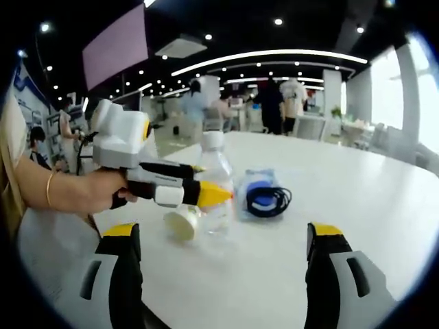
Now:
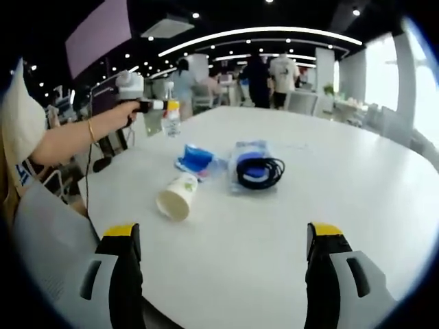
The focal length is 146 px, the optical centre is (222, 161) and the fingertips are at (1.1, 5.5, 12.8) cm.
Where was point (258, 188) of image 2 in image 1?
[266, 216]
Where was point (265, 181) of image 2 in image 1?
[273, 209]
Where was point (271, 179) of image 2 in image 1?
[278, 208]
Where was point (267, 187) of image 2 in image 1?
[274, 215]
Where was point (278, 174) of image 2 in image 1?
[285, 203]
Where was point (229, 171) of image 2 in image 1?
[239, 199]
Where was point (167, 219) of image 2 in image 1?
[174, 240]
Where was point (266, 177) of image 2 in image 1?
[274, 205]
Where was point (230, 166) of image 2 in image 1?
[239, 193]
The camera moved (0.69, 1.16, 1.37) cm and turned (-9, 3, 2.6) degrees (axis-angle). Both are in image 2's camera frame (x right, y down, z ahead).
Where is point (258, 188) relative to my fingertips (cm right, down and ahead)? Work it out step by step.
In image 1: (266, 216)
Lens distortion: small
Without the rotation = (266, 216) rotated by (9, -3, -2.6) degrees = (258, 189)
Disparity in y = 189 - 188 = 1 px, too small to triangulate
Depth by eye: about 29.0 cm
Right of the camera: about 7.4 cm
Down from the camera: about 5.5 cm
Offset = (right, down, depth) - fingertips = (7.4, 5.5, 29.0) - (1.1, 5.5, 12.8) = (6.3, 0.0, 16.2) cm
Is that point where the fingertips would close? no
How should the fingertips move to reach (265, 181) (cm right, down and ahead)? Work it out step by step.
In image 1: (273, 209)
Lens distortion: small
Without the rotation = (273, 209) rotated by (9, -3, -2.6) degrees = (264, 182)
Disparity in x = 264 - 265 = -1 px, too small to triangulate
Depth by eye: about 30.0 cm
Right of the camera: about 9.3 cm
Down from the camera: about 4.2 cm
Offset = (right, down, depth) - fingertips = (9.3, 4.2, 30.0) - (1.1, 5.5, 12.8) = (8.2, -1.3, 17.2) cm
Is that point where the fingertips would close? no
